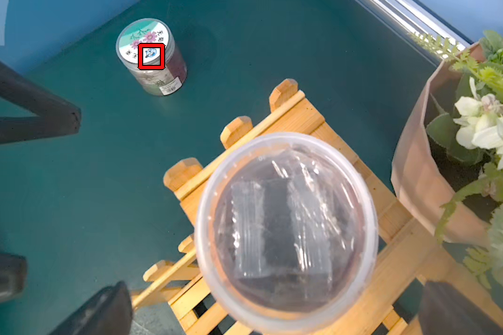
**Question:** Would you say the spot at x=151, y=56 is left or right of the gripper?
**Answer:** Left.

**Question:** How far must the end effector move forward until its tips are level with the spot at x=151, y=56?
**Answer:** 397 millimeters.

